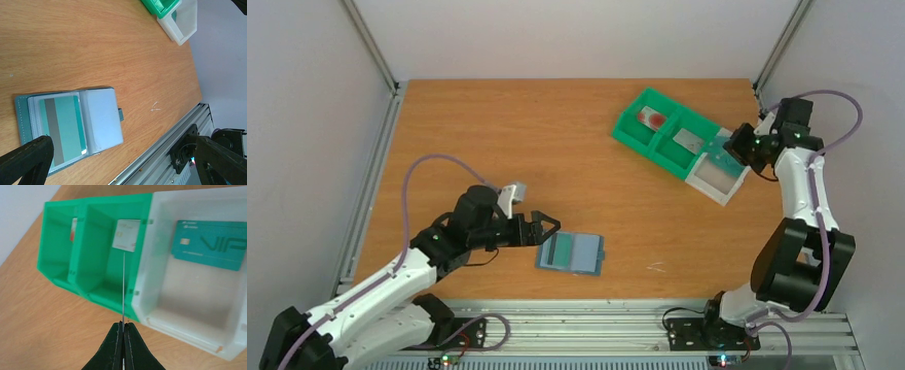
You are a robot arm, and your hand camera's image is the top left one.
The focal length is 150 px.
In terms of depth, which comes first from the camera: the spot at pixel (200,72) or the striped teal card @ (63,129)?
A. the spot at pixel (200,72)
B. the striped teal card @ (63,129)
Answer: B
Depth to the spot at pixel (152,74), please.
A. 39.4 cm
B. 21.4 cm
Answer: A
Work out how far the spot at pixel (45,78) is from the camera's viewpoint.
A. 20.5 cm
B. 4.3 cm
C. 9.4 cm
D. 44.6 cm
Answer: A
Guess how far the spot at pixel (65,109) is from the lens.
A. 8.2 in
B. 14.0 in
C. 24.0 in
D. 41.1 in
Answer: A
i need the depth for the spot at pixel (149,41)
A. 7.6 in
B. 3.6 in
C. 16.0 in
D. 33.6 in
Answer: C
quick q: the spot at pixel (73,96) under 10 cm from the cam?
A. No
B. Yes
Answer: A
